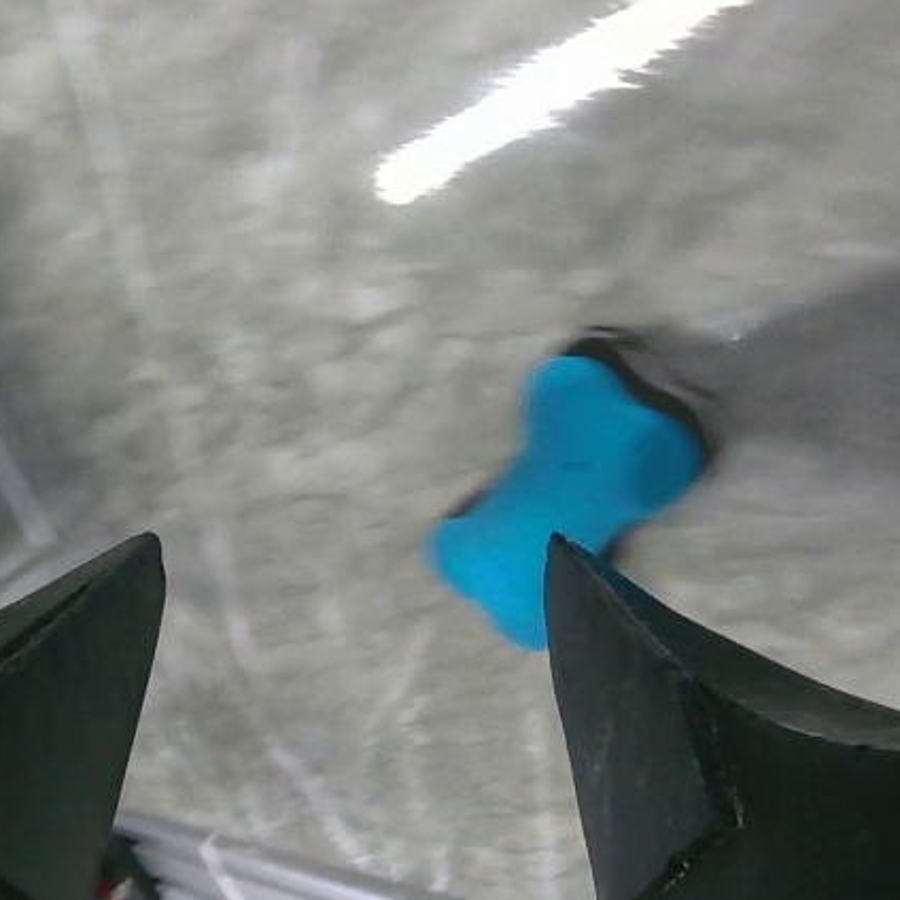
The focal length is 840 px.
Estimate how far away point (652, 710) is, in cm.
8.6
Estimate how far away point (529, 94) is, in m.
0.16
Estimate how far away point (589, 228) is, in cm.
16.1
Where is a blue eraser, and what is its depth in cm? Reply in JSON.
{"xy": [614, 446], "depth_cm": 15.5}
